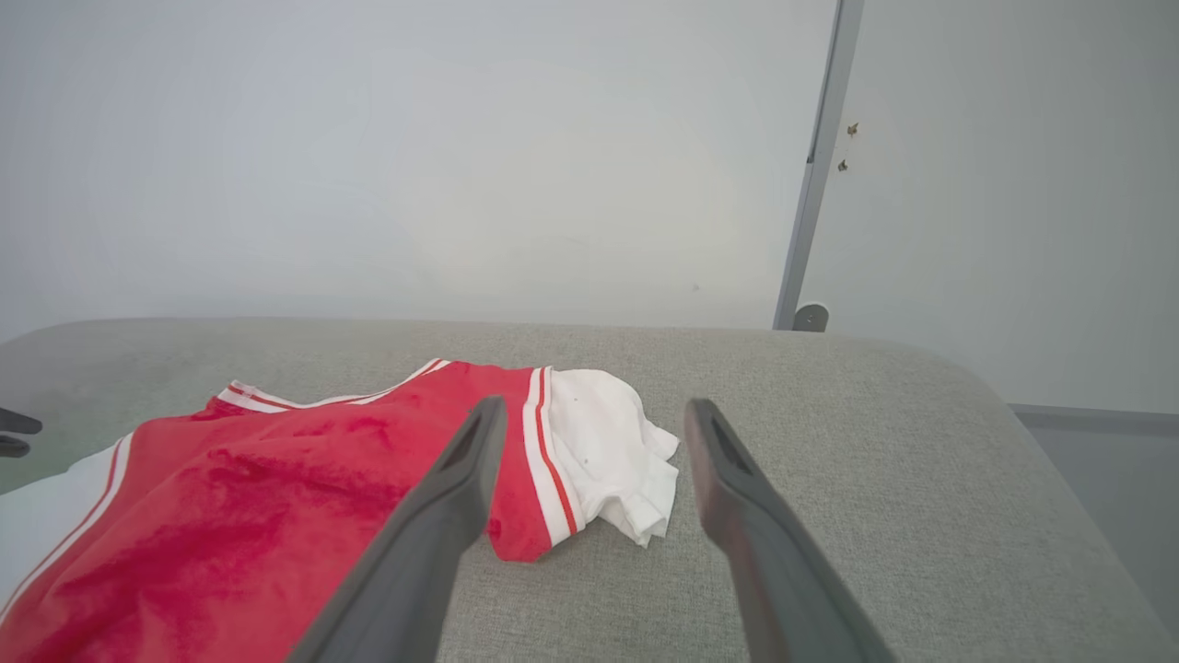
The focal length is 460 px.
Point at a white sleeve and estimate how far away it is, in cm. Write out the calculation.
Location: (612, 447)
Endpoints: (558, 458), (669, 458)
Span in pixels = 669 - 558 = 111 px
Actual span: about 6.7 cm
Distance = focal length * actual span / span in pixels = 460 * 6.7 / 111 = 27.8 cm
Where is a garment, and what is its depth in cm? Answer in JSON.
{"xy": [181, 551], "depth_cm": 22.8}
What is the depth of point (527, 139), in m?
0.48
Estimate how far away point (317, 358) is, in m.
0.40
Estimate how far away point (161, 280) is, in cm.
64.0
